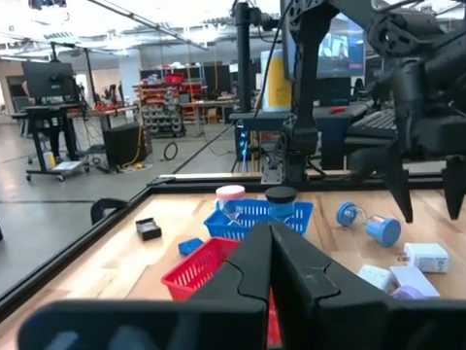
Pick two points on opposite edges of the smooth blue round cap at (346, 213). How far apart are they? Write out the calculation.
Physical size ≈ 4.4 cm
Edges: (341, 225), (352, 202)
Size in the image = √((352 − 341)² + (225 − 202)²) = 25 px
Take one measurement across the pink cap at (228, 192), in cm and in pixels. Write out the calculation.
Physical size ≈ 4.3 cm
Edges: (215, 193), (244, 191)
Size in the image = √((244 − 215)² + (193 − 191)²) = 29 px
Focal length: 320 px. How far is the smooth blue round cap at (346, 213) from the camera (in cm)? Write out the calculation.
Distance = focal length × physical size ÷ size in the image = 320 × 4.4 ÷ 25 = 56.3 cm
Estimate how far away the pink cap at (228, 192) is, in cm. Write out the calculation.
Distance = focal length × physical size ÷ size in the image = 320 × 4.3 ÷ 29 = 47.4 cm
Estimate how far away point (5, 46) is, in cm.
486.2
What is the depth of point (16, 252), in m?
2.28
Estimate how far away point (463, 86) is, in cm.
36.3
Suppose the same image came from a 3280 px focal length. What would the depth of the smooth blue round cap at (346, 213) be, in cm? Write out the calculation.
Distance = focal length × physical size ÷ size in the image = 3280 × 4.4 ÷ 25 = 577.3 cm
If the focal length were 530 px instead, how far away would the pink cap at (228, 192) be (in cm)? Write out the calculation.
Distance = focal length × physical size ÷ size in the image = 530 × 4.3 ÷ 29 = 78.6 cm
